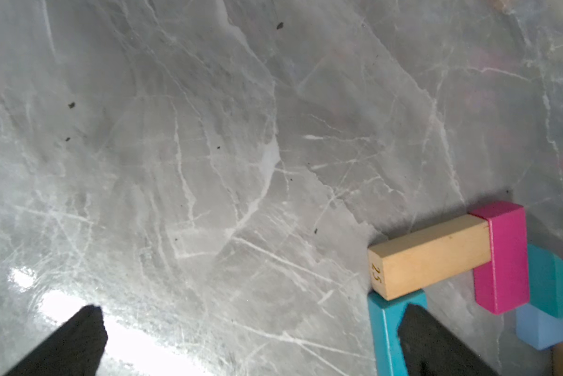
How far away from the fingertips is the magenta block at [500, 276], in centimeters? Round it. 18 centimeters
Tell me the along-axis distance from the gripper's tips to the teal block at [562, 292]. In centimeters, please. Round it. 7 centimeters
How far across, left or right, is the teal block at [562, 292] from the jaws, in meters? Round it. right 0.18 meters
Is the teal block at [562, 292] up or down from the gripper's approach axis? down
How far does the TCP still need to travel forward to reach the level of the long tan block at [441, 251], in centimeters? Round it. 7 centimeters
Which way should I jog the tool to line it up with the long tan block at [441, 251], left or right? right
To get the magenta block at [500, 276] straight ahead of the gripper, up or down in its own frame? down
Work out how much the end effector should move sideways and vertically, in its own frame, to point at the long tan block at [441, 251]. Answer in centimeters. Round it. right 11 centimeters; down 5 centimeters
